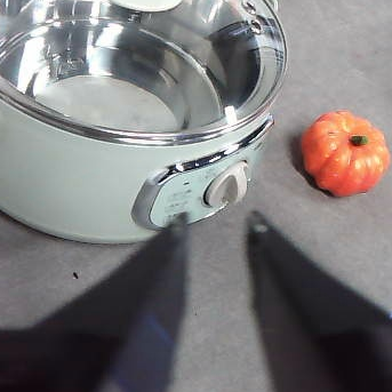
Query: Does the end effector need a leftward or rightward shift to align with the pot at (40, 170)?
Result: left
